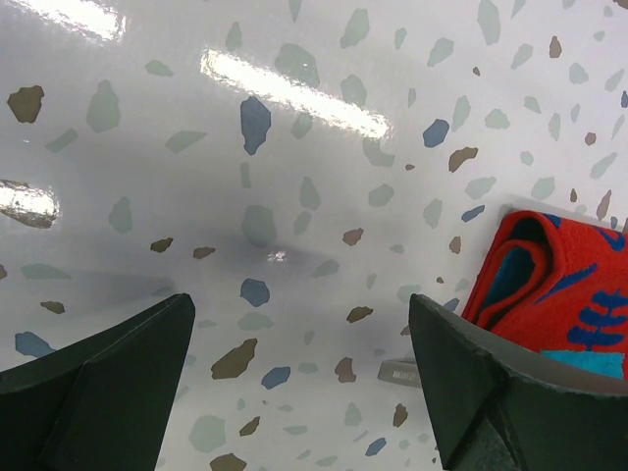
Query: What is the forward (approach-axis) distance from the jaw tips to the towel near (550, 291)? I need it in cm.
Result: Estimated 3.5 cm.
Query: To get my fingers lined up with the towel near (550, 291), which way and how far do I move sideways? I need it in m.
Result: Approximately 0.135 m right.
